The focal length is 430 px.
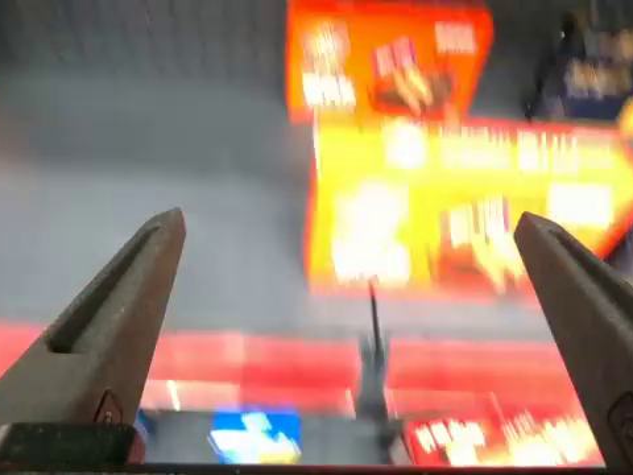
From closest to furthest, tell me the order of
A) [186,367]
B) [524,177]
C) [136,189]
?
[524,177] < [186,367] < [136,189]

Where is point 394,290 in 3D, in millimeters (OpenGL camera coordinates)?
(52, -36, -291)

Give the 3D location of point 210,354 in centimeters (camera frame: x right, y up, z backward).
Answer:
(-6.5, -7.1, -26.6)

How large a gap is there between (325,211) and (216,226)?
107mm

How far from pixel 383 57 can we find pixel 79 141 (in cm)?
27.5

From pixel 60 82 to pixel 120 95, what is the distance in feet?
0.201

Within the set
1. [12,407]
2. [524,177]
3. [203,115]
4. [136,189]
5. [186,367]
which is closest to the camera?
[12,407]

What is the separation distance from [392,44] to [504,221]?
0.216 meters

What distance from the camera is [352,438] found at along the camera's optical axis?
0.607 meters

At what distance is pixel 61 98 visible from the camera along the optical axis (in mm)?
403

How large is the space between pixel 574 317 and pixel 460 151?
152 mm

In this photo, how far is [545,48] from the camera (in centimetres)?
44.0

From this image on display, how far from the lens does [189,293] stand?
282 millimetres

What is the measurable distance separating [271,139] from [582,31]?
0.297 metres

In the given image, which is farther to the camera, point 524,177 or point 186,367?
point 186,367

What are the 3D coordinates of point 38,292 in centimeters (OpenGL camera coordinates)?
(-17.5, -3.5, -27.5)

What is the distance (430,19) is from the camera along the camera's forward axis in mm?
371

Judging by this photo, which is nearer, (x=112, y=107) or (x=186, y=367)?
(x=186, y=367)

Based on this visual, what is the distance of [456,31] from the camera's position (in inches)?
14.89

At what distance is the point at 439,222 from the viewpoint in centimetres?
24.9

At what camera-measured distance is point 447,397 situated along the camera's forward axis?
0.282m

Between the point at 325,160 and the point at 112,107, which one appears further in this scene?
the point at 112,107

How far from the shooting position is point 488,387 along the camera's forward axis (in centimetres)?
27.7
